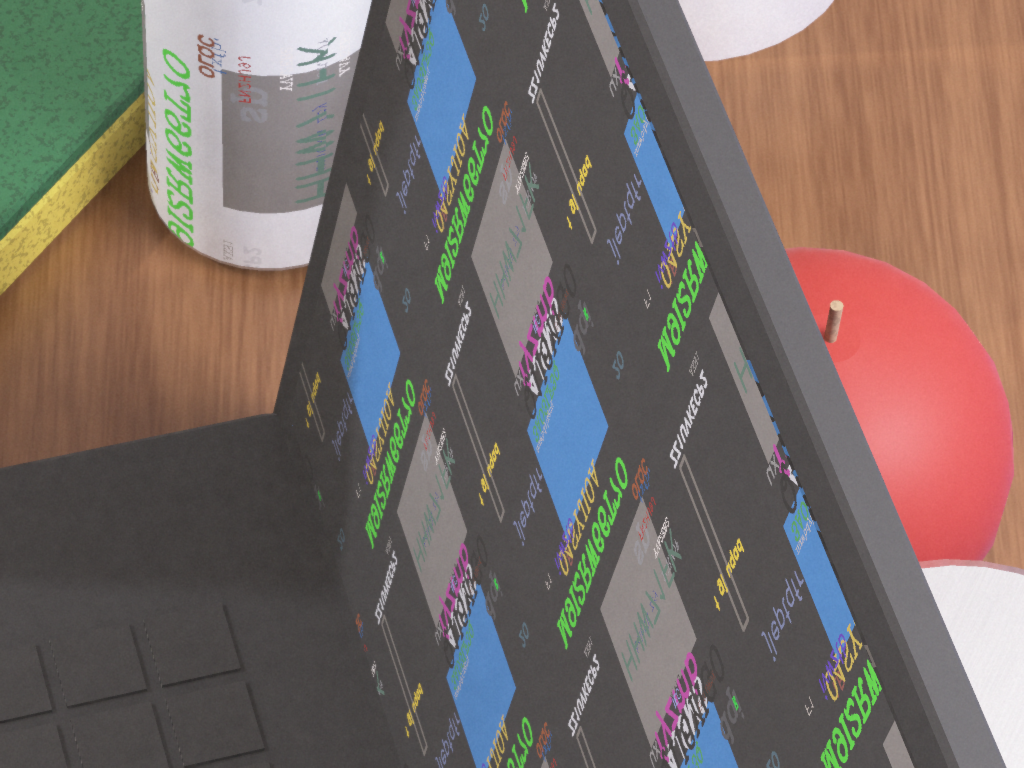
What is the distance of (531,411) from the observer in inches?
24.72

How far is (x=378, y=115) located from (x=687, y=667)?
15.8 cm

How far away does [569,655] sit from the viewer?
0.623m

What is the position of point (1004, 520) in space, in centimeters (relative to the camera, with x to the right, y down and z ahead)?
(10.4, 2.9, 78.8)

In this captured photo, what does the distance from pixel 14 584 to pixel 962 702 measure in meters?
0.301

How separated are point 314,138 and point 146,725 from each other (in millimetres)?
131

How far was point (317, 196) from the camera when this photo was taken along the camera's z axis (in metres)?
0.795

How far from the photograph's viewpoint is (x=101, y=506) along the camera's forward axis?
0.763 metres

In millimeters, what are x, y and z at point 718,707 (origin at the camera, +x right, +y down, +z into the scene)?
(31, 49, 563)

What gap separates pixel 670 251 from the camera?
56.1 cm

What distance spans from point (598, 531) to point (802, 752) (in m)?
0.080

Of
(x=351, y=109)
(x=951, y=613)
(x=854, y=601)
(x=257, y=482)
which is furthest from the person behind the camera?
(x=257, y=482)

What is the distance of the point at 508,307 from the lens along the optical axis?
2.077ft

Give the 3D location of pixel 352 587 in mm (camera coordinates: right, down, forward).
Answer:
(-32, 40, 740)

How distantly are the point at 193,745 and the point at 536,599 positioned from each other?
120 millimetres

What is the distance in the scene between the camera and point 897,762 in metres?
0.504

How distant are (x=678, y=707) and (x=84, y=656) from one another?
0.196 m

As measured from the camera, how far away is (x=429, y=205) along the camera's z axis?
66.7 cm

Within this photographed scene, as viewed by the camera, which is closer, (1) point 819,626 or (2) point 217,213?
(1) point 819,626

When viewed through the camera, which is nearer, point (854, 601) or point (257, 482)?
point (854, 601)

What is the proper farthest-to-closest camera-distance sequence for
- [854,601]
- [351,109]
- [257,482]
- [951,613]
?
[257,482], [351,109], [951,613], [854,601]

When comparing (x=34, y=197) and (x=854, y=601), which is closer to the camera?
(x=854, y=601)

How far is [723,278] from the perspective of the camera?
1.785 feet
